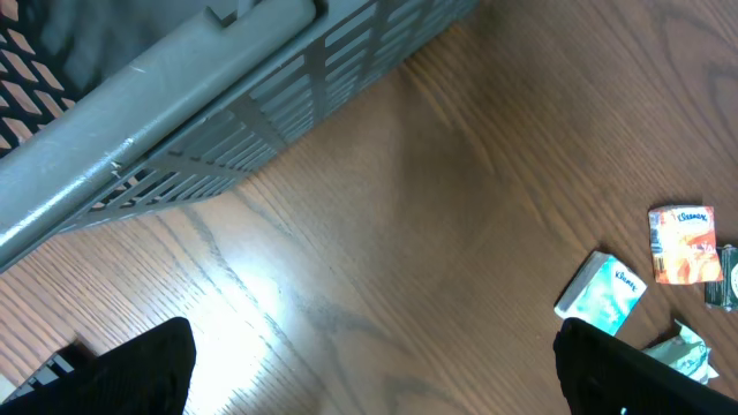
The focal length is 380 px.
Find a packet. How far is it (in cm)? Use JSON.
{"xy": [683, 352], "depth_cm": 35.6}
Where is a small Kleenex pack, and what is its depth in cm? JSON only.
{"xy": [603, 293], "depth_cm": 34.7}
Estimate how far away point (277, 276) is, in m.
0.351
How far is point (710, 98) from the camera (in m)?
0.391
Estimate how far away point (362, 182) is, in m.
0.358
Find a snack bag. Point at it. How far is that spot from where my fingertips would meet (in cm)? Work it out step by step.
Where the fingertips would meet: pixel (368, 341), depth ≈ 9.5 cm
Snack bag: pixel (683, 224), depth ≈ 35.3 cm
Ahead = object depth - fingertip depth = 35.3 - 9.5 = 25.8 cm
Right of the fingertips ≈ 29.8 cm
Down from the fingertips ≈ -1.9 cm
Straight-line distance = √(ahead² + right² + down²) = √(25.8² + 29.8² + (-1.9)²) = 39.5 cm
